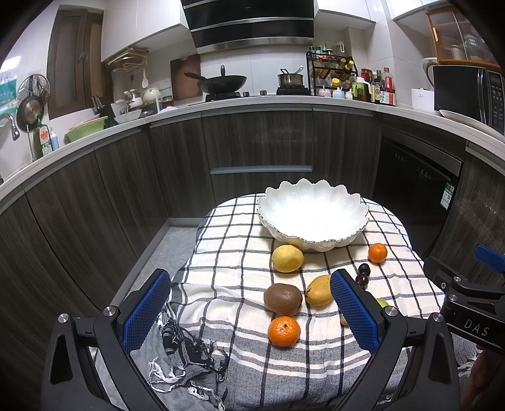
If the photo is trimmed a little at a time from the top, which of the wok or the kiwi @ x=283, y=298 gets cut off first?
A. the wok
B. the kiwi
A. the wok
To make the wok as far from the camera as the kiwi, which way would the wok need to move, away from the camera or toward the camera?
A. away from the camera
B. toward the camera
B. toward the camera
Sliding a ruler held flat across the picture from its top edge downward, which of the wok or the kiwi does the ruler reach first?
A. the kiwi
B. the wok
B. the wok
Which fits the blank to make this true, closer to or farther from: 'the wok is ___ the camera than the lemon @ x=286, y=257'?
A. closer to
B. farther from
B. farther from
